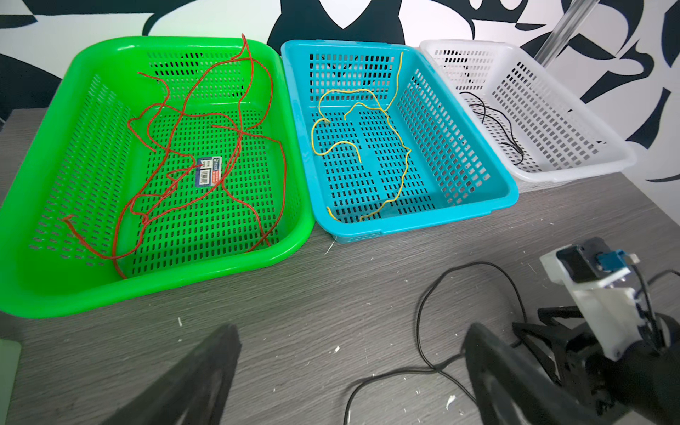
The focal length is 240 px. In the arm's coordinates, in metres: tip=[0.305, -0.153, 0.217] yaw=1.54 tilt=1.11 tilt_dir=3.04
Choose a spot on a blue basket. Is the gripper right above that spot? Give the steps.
Blue basket: pixel (405, 228)
Where the gripper would land: (319, 372)
Offset right in the picture ≈ 0.076 m
Offset up in the picture ≈ 0.112 m
Picture right, in the arm's axes = (cos(yaw), sin(yaw)) = (cos(1.54), sin(1.54)) = (0.031, 1.000)
Picture up, in the arm's axes = (-sin(yaw), cos(yaw)) = (-1.000, 0.031)
Move = offset right * picture right + offset up * picture up = 0.076 * (0.031, 1.000) + 0.112 * (-1.000, 0.031) = (-0.110, 0.079) m
Target = tip + move = (0.305, -0.153) + (-0.110, 0.079) = (0.195, -0.074) m
Distance to move = sqrt((-0.110)^2 + 0.079^2) = 0.135 m
Lined up (within 0.02 m)? 0.135 >= 0.02, so no
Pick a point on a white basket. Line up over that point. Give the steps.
White basket: pixel (573, 173)
Where the gripper would land: (319, 372)
Offset right in the picture ≈ 0.335 m
Offset up in the picture ≈ 0.215 m
Picture right, in the arm's axes = (cos(yaw), sin(yaw)) = (cos(1.54), sin(1.54)) = (0.031, 1.000)
Picture up, in the arm's axes = (-sin(yaw), cos(yaw)) = (-1.000, 0.031)
Move = offset right * picture right + offset up * picture up = 0.335 * (0.031, 1.000) + 0.215 * (-1.000, 0.031) = (-0.205, 0.342) m
Target = tip + move = (0.305, -0.153) + (-0.205, 0.342) = (0.100, 0.189) m
Distance to move = sqrt((-0.205)^2 + 0.342^2) = 0.399 m
Lined up already (within 0.02 m)? 0.399 >= 0.02, so no
